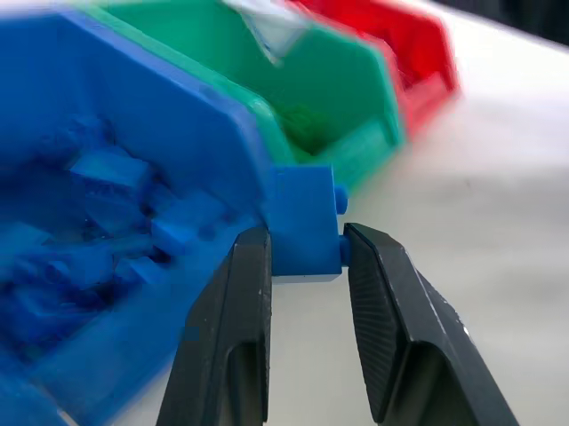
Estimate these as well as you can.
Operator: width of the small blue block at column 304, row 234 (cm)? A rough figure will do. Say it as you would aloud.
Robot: two centimetres
